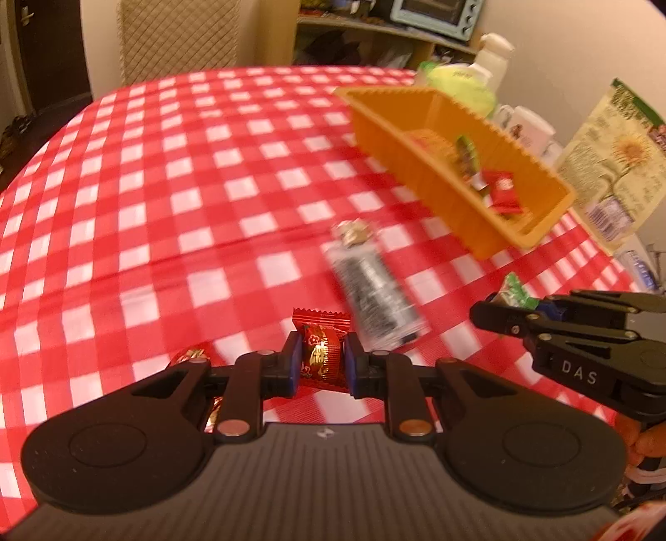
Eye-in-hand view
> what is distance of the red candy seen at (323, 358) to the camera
0.139 m
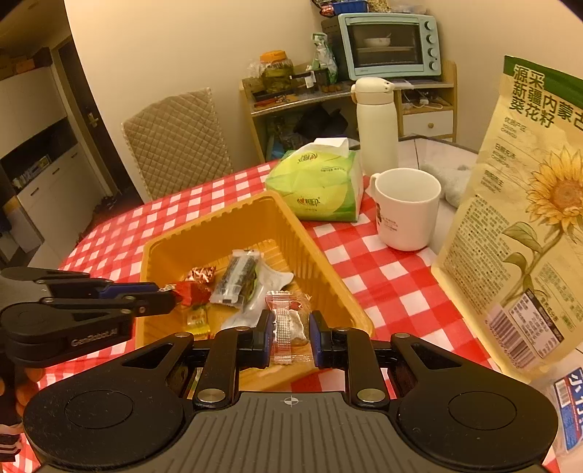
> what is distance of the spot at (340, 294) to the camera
0.234 m
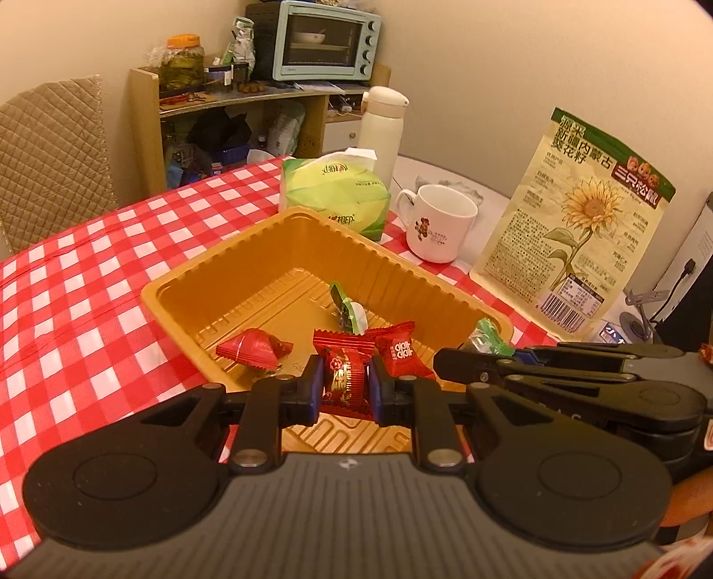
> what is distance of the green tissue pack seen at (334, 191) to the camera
0.399 m
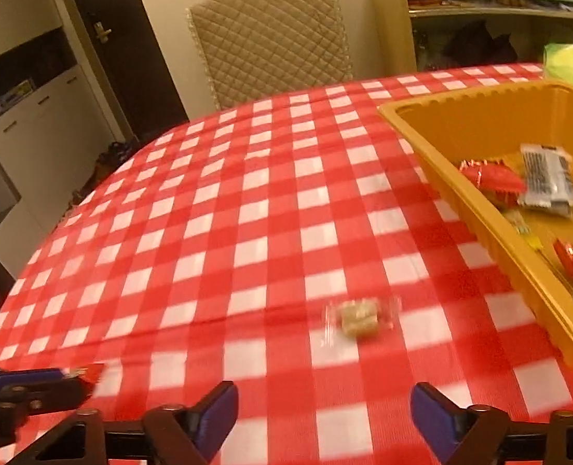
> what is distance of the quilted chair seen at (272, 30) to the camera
1.033 m
